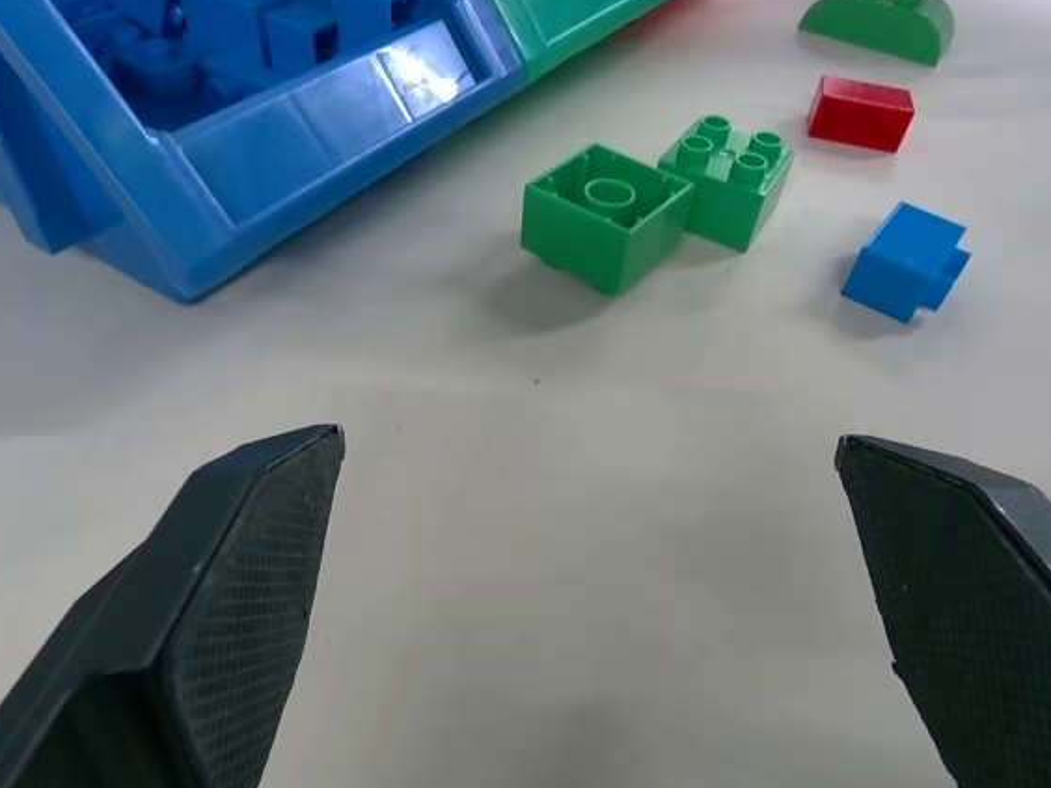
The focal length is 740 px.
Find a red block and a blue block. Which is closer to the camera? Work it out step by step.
Red block: at (852, 112), depth ≈ 25.1 cm
Blue block: at (910, 265), depth ≈ 18.4 cm
Comparison: 18.4 < 25.1
Closer: blue block
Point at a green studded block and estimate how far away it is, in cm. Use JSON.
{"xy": [869, 13], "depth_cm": 31.4}
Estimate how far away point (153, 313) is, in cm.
17.4
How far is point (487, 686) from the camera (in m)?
0.114
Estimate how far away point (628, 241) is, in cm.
17.6
